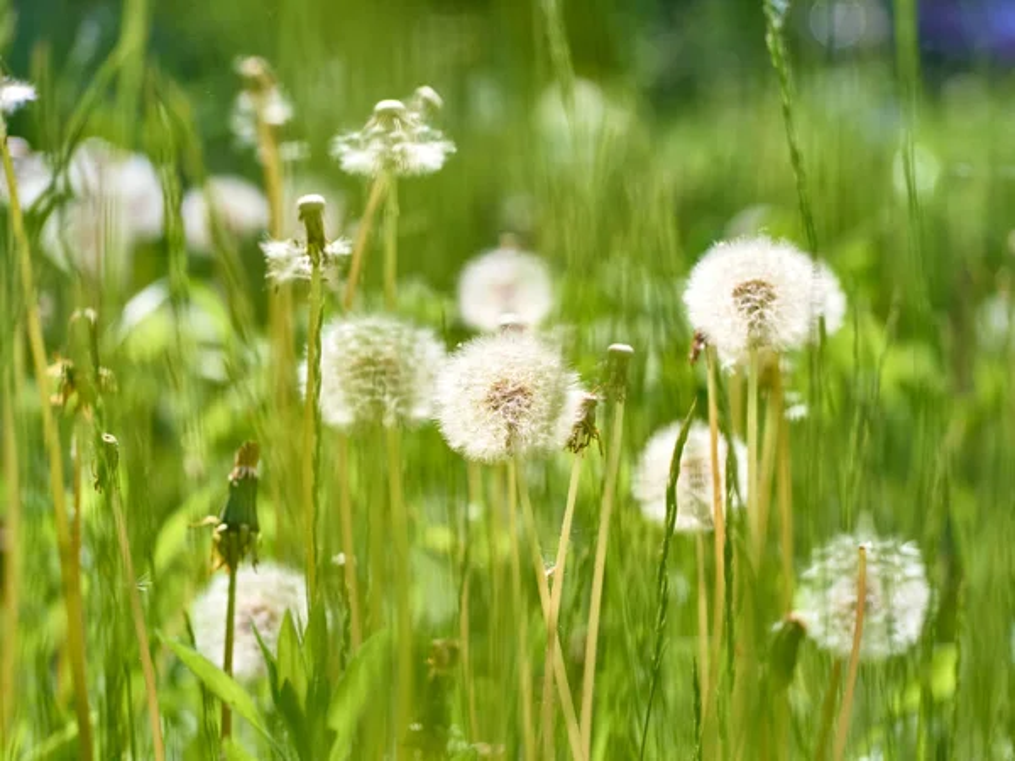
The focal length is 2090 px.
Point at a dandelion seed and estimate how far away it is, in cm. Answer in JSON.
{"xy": [506, 398], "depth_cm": 66.0}
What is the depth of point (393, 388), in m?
0.711
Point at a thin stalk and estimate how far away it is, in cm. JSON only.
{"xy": [719, 550], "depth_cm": 66.8}
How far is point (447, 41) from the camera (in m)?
0.853
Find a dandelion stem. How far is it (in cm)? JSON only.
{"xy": [601, 575], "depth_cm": 62.4}
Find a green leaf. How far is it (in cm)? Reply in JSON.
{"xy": [220, 685], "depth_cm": 64.9}
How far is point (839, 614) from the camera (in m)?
0.761
